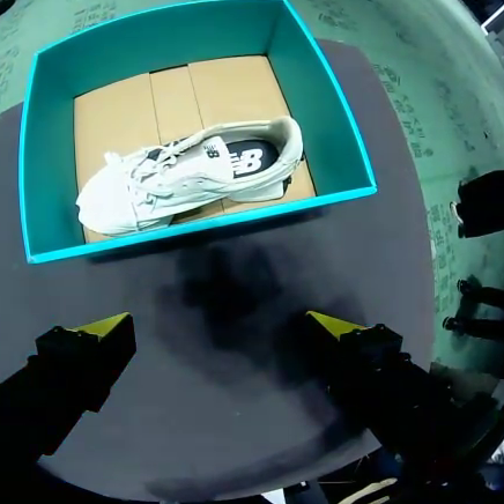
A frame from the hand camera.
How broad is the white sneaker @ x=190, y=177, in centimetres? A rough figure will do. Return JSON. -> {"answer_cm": 8}
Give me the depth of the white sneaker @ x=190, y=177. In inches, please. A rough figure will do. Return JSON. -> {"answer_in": 9}
